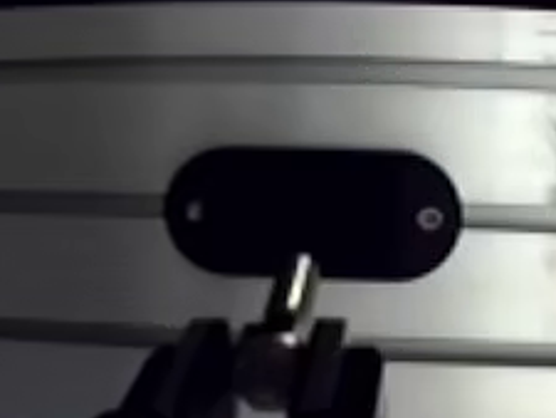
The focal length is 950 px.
How far is point column 223, row 87 from where the picture was taken? Answer: 13.3 inches
Say the depth of point column 433, row 399. Answer: 13.4 inches
Point column 492, row 159 — depth? Answer: 12.8 inches
What's the z-distance of point column 423, row 199 from the camera? Answer: 12.6 inches
Measure how far point column 223, row 87 and point column 77, row 255 are from each other. Answer: 3.3 inches
Kindly provide the distance between point column 492, row 159 and point column 423, row 199. Answer: 1.2 inches
Please estimate how far point column 433, row 399 lies from point column 386, row 149. Answer: 3.7 inches
How far back from the lens is point column 525, row 102? Answer: 12.6 inches
